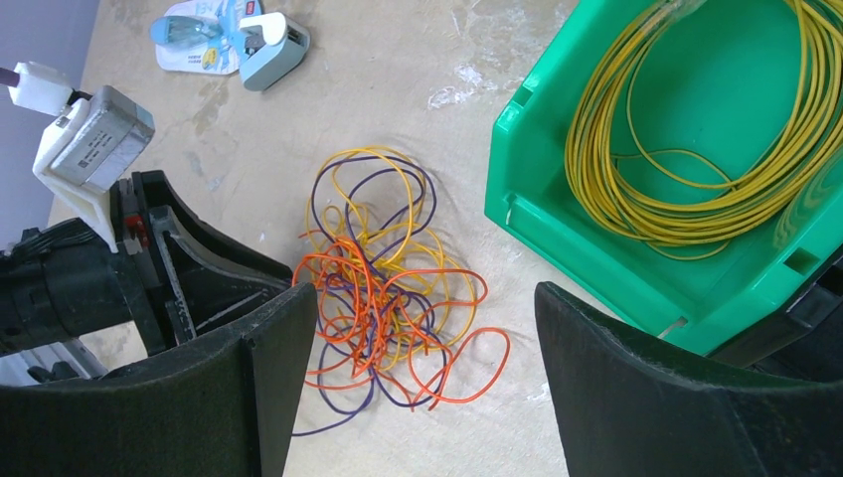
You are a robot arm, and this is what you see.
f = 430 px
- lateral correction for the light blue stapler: left
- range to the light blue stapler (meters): 0.333
